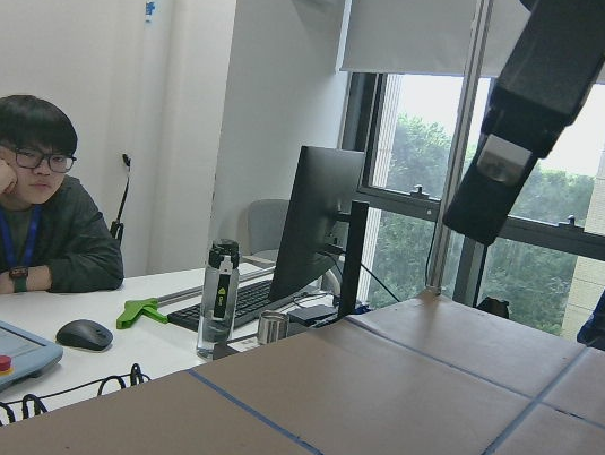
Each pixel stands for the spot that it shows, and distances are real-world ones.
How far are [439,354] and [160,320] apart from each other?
2.059 feet

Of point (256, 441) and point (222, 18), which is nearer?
point (256, 441)

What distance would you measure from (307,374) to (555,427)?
0.379 m

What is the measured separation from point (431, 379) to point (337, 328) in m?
0.235

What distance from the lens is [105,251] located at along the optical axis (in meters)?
1.413

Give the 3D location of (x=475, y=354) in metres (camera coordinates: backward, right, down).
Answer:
(-1.008, 0.335, 0.247)

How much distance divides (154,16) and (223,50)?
405 mm

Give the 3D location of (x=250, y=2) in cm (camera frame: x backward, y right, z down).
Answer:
(-231.1, -22.7, -98.5)

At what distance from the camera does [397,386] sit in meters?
0.827

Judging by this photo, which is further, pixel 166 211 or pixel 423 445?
pixel 166 211

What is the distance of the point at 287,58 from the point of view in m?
2.565

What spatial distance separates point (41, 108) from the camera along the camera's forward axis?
1235 millimetres

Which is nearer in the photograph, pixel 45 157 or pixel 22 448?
pixel 22 448

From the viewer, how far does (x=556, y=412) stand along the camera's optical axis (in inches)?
32.01

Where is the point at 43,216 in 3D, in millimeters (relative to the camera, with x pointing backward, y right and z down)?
(-1343, -646, -27)

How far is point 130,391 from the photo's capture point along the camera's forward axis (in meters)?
0.710

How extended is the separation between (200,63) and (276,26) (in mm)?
399

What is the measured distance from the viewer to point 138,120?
8.368 feet

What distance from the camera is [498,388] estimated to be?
2.846ft

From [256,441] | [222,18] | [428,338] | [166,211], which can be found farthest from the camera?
[166,211]

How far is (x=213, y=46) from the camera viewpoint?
233.5 cm

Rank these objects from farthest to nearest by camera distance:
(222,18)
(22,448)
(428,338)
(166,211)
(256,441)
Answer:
(166,211), (222,18), (428,338), (256,441), (22,448)

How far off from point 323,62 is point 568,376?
7.173 feet
